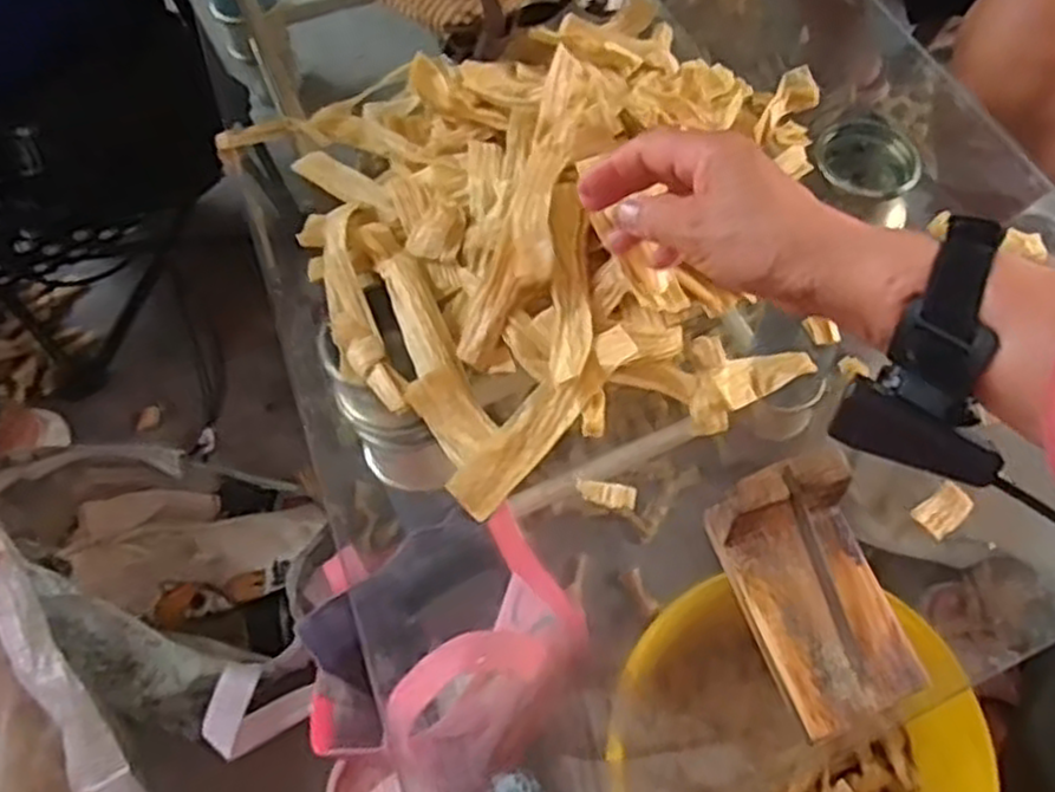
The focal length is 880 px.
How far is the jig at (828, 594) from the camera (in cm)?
39.4
